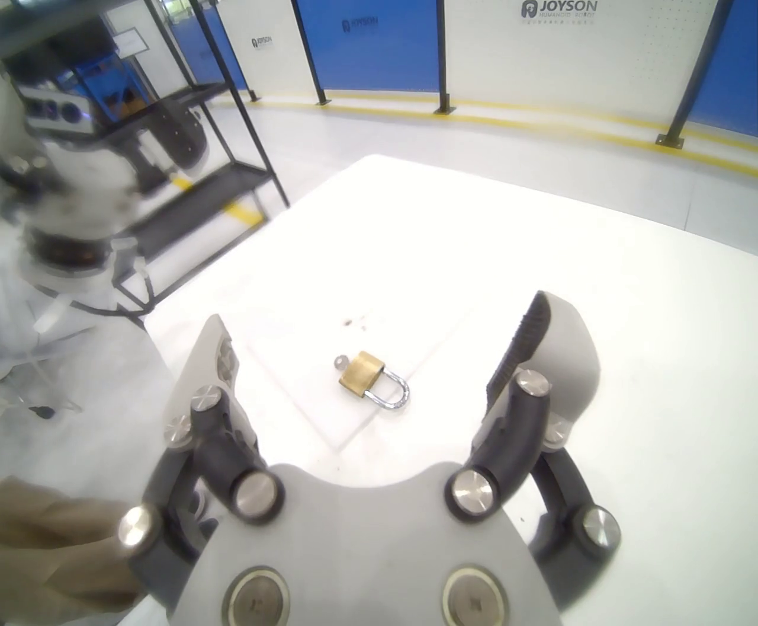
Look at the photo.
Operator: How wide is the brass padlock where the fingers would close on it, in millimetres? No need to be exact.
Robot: It measures about 45 mm.
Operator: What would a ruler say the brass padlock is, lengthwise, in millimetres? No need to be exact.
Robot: I'd guess 96 mm.
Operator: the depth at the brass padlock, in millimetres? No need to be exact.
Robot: I'd estimate 314 mm.
